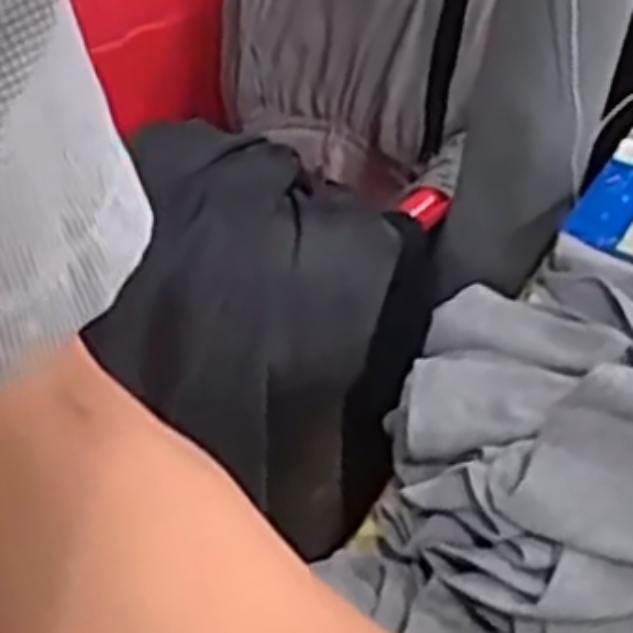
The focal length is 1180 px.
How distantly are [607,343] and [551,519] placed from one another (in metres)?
0.238

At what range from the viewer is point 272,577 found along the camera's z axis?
14.37 inches

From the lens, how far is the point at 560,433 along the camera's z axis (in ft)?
2.043

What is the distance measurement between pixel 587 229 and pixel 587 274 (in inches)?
3.30

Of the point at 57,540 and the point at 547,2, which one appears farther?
the point at 547,2

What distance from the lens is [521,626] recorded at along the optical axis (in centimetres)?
56.7

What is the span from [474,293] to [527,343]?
2.50 inches

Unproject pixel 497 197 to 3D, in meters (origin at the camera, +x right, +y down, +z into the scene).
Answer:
(0.159, -0.105, 1.038)

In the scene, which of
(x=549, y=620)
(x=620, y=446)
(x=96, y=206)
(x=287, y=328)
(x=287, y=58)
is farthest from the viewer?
(x=287, y=58)

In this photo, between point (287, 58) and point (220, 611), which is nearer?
point (220, 611)

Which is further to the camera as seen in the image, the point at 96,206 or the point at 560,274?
the point at 560,274

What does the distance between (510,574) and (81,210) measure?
1.069 feet

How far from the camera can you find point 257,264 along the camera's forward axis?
1.031m

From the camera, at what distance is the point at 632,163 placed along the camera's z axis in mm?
1079

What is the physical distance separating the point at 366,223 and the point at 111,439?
0.752 m

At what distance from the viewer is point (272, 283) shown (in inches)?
40.03

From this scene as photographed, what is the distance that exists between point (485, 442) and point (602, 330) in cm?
19.2

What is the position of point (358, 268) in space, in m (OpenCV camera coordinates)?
(0.038, -0.044, 1.062)

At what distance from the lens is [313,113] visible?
1.779 metres

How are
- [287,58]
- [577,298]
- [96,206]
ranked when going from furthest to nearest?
[287,58] → [577,298] → [96,206]

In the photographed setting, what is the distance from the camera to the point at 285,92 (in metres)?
1.800

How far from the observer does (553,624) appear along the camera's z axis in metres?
0.567

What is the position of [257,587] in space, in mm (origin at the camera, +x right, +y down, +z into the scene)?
(-18, 80, 360)
